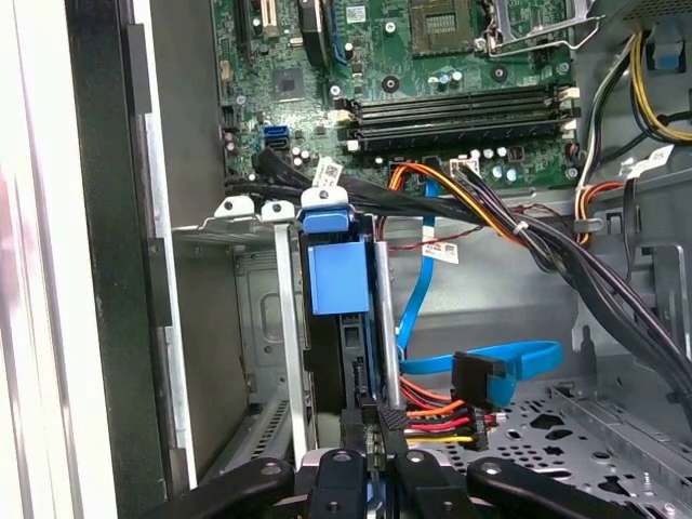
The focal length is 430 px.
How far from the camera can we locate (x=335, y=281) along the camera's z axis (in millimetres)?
161

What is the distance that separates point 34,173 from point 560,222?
39.8 centimetres

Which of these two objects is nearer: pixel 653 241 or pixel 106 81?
pixel 106 81

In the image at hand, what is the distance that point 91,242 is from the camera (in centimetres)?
14.7

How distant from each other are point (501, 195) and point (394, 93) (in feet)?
0.338

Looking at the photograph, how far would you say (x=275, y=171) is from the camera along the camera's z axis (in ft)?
0.818

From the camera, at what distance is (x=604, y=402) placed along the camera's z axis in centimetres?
28.6

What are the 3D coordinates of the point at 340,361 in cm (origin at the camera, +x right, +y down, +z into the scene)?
(-0.1, 3.8, 16.6)

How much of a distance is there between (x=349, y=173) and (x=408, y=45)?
3.85 inches

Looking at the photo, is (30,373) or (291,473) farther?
(30,373)

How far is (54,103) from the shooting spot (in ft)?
1.080

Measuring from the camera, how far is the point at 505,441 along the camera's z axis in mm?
245

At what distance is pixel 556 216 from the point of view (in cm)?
30.0

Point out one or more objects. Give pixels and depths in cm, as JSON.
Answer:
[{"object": "disk", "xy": [337, 276], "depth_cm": 16.1}, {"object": "grey drive cage", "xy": [292, 346], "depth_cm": 16.5}]

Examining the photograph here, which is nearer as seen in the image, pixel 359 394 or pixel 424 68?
pixel 359 394

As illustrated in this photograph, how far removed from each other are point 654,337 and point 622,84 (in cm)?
19.4

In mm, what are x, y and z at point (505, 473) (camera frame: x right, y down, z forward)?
(41, 53, 107)

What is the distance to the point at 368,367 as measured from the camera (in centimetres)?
16.9
